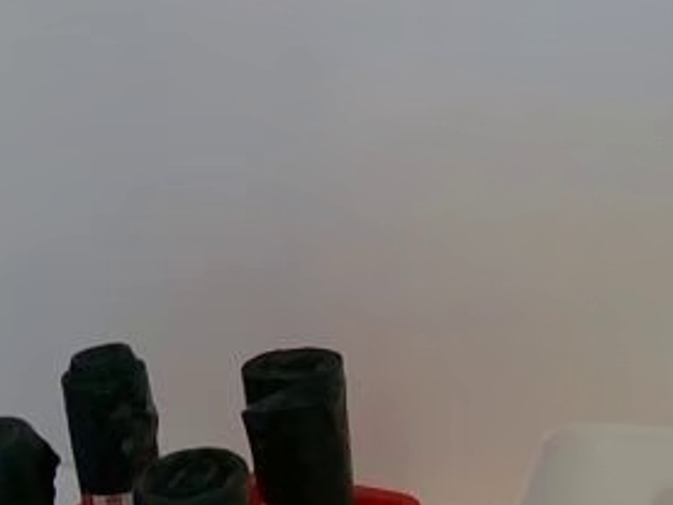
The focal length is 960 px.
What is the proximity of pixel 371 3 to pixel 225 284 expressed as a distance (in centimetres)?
19.4

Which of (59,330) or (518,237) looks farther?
(59,330)

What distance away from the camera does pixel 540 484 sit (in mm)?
446

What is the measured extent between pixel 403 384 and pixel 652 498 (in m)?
0.176

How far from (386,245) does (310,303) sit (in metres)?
0.064

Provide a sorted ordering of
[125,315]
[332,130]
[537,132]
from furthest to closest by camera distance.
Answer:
[125,315] > [332,130] > [537,132]

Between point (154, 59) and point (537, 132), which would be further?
point (154, 59)

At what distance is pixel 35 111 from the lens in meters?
0.621

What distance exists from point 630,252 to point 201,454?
0.898 ft

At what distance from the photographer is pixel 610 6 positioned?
48.7 cm

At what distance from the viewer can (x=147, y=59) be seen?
58.6 centimetres

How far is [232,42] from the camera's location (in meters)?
0.565

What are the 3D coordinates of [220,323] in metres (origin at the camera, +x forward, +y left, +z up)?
(0.621, 0.073, -0.046)

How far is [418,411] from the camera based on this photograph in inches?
23.28

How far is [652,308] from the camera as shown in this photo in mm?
521

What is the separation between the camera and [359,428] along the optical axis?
0.609m

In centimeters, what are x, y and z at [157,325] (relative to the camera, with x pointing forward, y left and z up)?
(63.9, 11.7, -4.9)

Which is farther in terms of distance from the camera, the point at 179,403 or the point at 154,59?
the point at 179,403

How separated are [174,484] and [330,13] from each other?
11.68 inches

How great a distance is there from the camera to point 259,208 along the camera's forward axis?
0.588 metres

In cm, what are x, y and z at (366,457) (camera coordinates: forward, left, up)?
(61.6, -2.0, -13.4)

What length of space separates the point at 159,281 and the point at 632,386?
0.303 metres

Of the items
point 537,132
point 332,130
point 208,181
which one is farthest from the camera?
point 208,181
